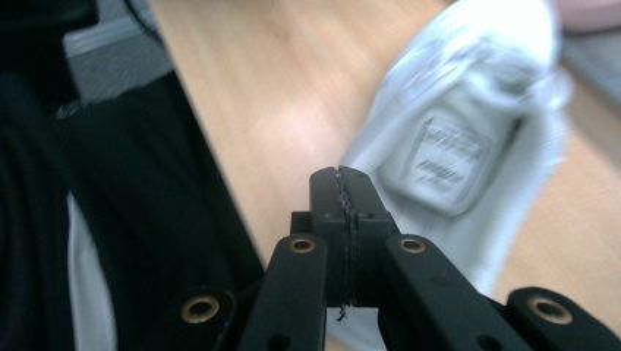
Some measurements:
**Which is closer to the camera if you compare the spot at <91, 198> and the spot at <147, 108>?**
the spot at <91, 198>

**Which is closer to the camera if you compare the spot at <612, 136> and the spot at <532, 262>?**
the spot at <532, 262>

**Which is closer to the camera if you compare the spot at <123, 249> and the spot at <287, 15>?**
the spot at <123, 249>

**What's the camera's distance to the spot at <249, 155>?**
about 23.4 centimeters

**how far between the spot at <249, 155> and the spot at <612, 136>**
about 27.8 centimeters

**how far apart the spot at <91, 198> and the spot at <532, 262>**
about 32.2 centimeters

